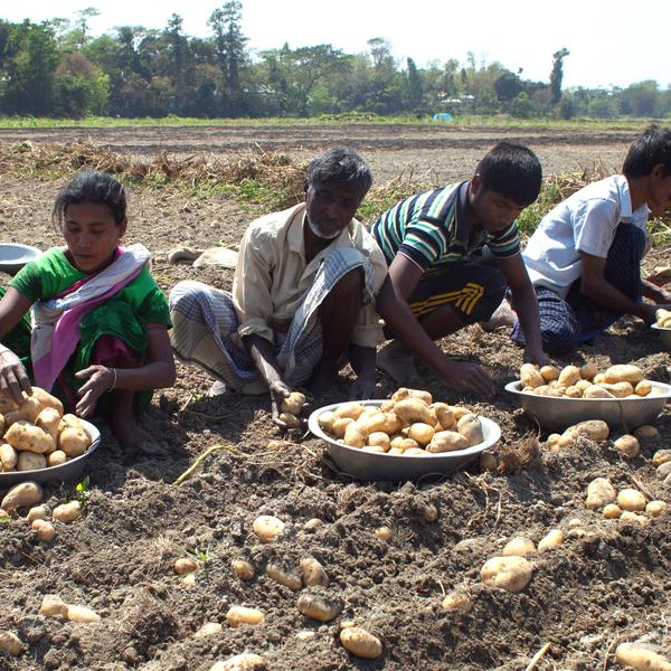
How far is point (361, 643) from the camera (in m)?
2.21
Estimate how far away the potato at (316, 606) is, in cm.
238.3
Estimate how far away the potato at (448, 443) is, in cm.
306.4
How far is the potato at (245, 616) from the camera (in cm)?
238.1
